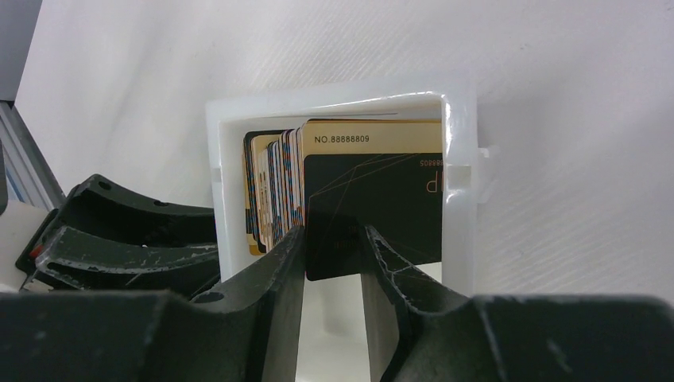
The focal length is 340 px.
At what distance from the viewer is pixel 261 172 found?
16.3 centimetres

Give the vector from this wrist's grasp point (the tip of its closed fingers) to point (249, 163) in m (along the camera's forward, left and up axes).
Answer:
(0.018, 0.040, 0.031)

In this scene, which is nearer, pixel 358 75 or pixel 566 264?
pixel 566 264

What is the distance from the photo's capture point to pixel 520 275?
6.94 inches

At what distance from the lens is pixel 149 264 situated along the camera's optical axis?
0.570 feet

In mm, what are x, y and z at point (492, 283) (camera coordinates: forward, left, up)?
(183, -84, -49)

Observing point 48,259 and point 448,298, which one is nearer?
point 448,298

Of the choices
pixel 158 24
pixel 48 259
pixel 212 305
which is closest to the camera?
pixel 212 305

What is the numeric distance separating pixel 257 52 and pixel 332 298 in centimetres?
17.8

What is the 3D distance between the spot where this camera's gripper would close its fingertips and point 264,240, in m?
0.04

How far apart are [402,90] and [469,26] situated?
66mm

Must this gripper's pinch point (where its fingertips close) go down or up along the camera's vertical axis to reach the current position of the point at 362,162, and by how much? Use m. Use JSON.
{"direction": "up", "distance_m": 0.029}

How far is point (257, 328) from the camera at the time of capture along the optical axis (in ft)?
0.19

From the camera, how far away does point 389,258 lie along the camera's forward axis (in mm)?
102

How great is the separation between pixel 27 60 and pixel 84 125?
0.14 meters

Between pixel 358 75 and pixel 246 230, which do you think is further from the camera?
pixel 358 75

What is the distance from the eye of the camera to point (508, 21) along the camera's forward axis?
163mm

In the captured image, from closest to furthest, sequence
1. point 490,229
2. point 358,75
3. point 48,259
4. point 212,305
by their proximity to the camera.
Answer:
point 212,305
point 48,259
point 490,229
point 358,75

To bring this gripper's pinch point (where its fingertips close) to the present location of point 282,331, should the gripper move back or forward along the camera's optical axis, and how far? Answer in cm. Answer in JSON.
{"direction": "back", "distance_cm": 6.6}

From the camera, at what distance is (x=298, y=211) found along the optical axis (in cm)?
14.7

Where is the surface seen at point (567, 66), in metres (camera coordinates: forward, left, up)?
(0.154, -0.105, 0.057)

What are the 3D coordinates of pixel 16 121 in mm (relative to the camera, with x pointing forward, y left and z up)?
(458, 429, 95)

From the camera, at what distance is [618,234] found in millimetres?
153

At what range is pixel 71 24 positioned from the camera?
0.35 metres

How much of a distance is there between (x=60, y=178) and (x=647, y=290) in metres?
0.54

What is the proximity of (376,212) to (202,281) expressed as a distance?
0.11 m

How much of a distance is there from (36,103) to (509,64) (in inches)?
20.29
